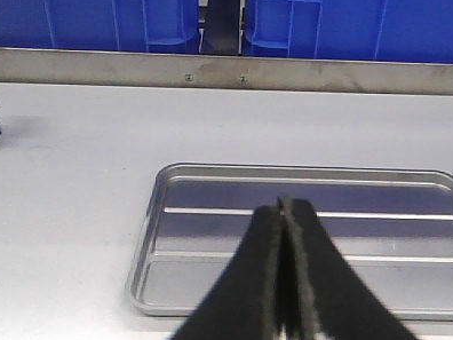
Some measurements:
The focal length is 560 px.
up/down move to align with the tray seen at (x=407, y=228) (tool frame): Down: 16.1 cm.
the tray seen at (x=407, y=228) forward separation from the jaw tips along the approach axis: 24.7 cm.
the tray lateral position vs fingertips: Right: 9.1 cm.
